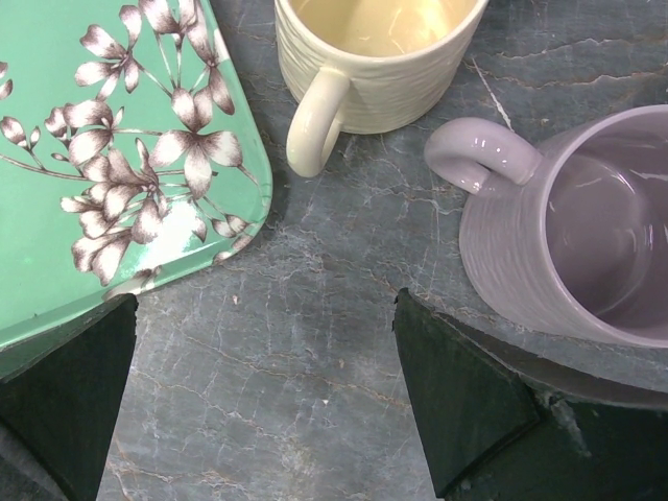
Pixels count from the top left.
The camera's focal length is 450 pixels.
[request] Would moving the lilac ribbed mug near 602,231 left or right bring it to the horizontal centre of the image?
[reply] left
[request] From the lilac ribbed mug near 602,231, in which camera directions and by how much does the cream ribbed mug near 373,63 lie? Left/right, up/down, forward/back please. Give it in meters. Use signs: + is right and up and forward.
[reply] [-0.141, 0.065, -0.064]
